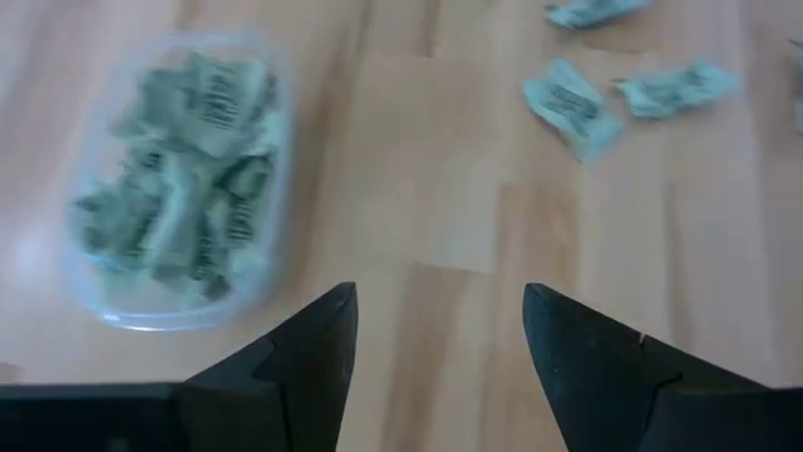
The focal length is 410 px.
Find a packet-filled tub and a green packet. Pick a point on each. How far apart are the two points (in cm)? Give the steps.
Packet-filled tub: at (177, 207), depth ≈ 17.6 cm
Green packet: at (565, 99), depth ≈ 22.5 cm
Offset in the image plane ≈ 19.9 cm
Depth offset = 22.5 − 17.6 = 4.9 cm
Straight-line distance = √(offset in the image plane² + depth offset²) = √(19.9² + 4.9²) = 20.5 cm
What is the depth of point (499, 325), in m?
0.20
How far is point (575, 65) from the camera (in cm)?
23.5
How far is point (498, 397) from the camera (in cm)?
19.0
